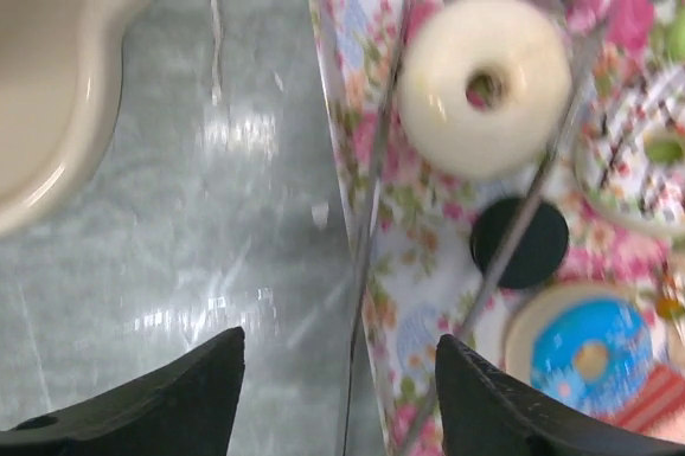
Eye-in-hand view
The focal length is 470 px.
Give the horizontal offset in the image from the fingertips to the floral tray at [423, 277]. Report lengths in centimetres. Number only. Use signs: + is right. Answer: 3.8
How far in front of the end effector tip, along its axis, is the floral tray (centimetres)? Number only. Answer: 6.9
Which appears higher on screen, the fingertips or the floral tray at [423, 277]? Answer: the floral tray at [423, 277]
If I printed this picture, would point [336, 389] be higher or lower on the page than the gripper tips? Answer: lower
